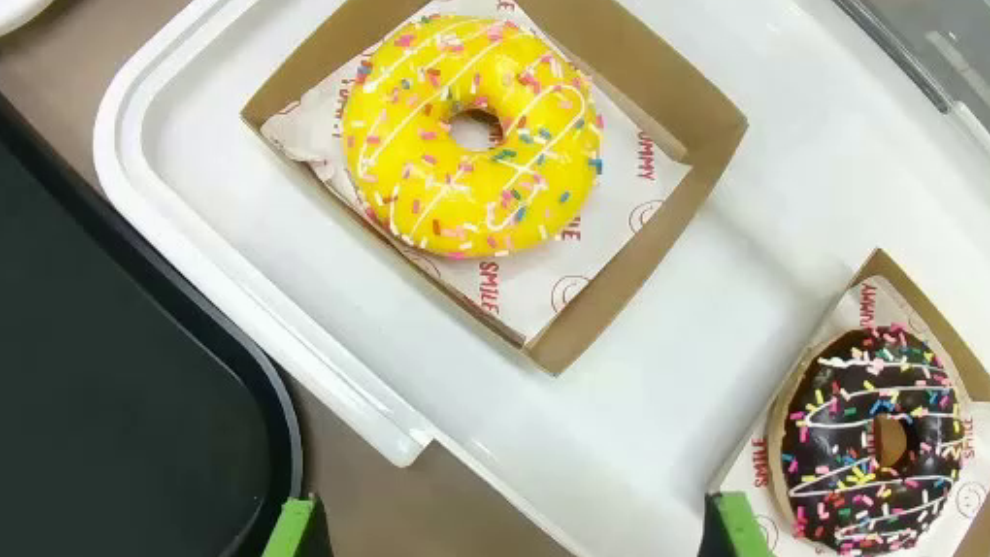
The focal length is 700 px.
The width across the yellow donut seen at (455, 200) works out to 8.9 cm.
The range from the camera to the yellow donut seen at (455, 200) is 22.3 cm.
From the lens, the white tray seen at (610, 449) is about 25.3 cm away.
